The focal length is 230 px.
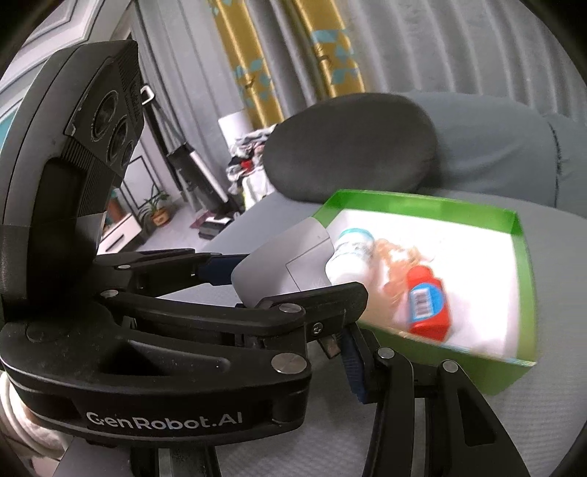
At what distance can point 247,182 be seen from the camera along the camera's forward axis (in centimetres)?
71.7

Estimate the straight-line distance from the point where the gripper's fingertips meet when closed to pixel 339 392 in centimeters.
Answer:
12.1

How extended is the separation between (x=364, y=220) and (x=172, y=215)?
7.338 feet

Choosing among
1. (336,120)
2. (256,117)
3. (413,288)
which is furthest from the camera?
(256,117)

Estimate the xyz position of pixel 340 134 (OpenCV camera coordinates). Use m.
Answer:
(0.102, -0.243, 0.420)

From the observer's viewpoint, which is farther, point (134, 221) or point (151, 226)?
point (151, 226)

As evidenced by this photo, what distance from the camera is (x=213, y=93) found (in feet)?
3.587

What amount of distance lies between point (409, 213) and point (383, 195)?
4.7 centimetres

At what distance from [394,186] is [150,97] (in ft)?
4.268

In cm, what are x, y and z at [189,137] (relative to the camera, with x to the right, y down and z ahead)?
(-76.7, -85.2, 142.0)

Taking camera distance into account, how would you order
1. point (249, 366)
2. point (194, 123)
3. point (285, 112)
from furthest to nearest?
point (194, 123), point (285, 112), point (249, 366)

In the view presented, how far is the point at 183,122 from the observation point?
134.6cm

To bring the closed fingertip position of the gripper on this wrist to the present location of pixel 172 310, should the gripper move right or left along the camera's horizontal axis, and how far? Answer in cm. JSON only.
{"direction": "left", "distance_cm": 3.6}

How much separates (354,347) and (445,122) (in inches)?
21.52

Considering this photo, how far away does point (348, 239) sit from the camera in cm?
28.4

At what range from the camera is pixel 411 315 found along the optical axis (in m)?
0.180

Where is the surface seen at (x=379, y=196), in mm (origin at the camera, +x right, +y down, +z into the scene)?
(128, -80, 303)

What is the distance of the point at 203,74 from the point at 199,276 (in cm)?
151.7

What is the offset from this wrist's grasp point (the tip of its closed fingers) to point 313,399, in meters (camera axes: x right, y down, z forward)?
(0.020, 0.106, 0.055)

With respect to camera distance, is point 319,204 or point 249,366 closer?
point 249,366

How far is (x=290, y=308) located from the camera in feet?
0.232

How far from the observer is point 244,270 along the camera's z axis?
10.7 centimetres

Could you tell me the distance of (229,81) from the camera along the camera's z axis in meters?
1.003

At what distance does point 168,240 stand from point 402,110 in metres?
1.817

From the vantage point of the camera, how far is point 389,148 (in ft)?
1.142

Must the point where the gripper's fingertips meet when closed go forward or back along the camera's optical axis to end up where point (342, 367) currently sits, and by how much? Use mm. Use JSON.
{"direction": "forward", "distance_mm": 74}

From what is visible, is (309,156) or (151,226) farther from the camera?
(151,226)
